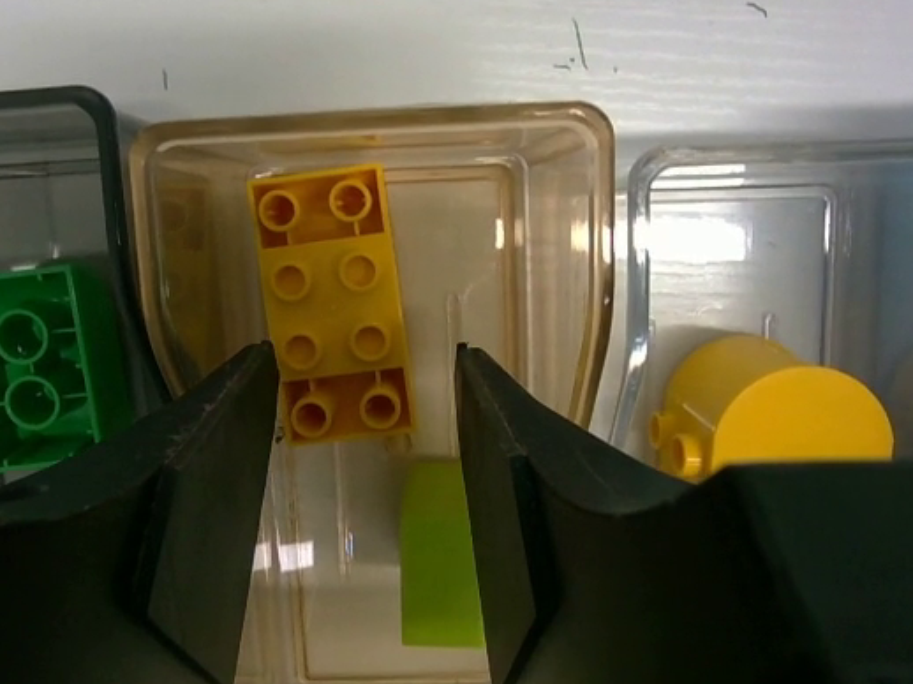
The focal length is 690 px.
Query: Is the yellow lego seen at x=323, y=224 at a distance of less than 6 centimeters from the tips of the gripper fingers?
A. Yes
B. No
Result: A
Query: Checking: how far is the green brick seen at x=32, y=334 from my camera right now?
A. 36.6 centimeters
B. 11.0 centimeters
C. 16.4 centimeters
D. 24.5 centimeters
Result: C
Query: Could you work out how far sideways the hand needs to shift to line up with the green brick seen at x=32, y=334?
A. left: 8.0 centimeters
B. right: 8.0 centimeters
Result: A
